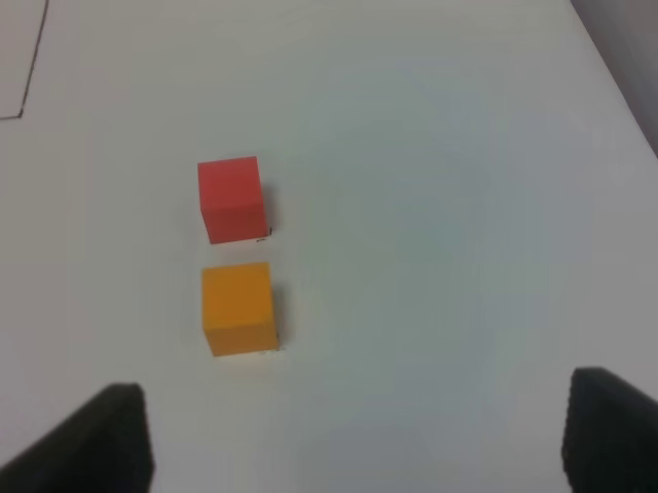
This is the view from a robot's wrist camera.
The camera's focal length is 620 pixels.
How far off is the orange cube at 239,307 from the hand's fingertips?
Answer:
about 24.1 cm
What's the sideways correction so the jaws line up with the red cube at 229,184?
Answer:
left 6.7 cm
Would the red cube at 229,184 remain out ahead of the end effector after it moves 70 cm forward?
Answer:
no
